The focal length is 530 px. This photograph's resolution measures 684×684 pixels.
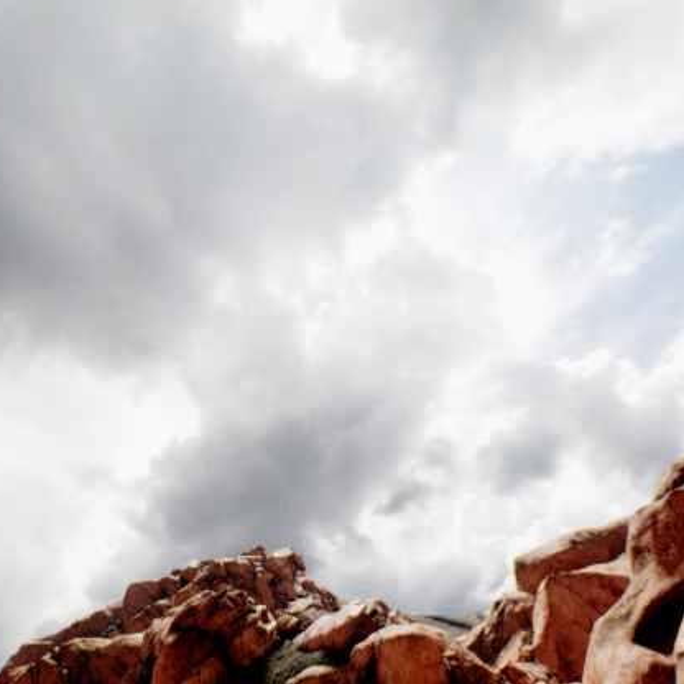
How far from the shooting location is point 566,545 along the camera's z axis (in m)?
73.2

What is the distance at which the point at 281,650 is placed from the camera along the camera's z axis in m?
42.3

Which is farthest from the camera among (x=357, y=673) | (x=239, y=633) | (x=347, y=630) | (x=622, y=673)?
(x=239, y=633)

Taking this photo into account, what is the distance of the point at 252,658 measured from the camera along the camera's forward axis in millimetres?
44465

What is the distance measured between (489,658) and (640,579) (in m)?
66.0

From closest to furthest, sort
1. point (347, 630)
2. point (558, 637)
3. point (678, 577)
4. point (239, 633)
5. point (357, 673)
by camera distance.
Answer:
point (678, 577) < point (357, 673) < point (347, 630) < point (239, 633) < point (558, 637)

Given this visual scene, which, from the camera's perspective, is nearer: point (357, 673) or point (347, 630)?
point (357, 673)

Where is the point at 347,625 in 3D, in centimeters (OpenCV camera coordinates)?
(22, 2210, 3867)

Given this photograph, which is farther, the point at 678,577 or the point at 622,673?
the point at 678,577

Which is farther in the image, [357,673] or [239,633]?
[239,633]

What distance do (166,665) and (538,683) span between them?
33.5 meters

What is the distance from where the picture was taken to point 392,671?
3242cm

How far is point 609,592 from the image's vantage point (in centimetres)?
6006

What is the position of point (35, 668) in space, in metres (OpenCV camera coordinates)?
(-36.49, 38.81, 55.16)

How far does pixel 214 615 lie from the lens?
47902 mm

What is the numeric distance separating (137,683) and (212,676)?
15307mm

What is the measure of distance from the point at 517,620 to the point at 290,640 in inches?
1460

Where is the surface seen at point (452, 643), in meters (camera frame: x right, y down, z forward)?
(8.10, 22.95, 38.37)

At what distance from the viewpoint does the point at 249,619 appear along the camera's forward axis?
46602 mm

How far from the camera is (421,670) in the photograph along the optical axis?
3172 cm

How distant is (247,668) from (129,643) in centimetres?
2351

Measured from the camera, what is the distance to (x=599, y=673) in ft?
41.3

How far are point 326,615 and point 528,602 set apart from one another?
39.1 metres
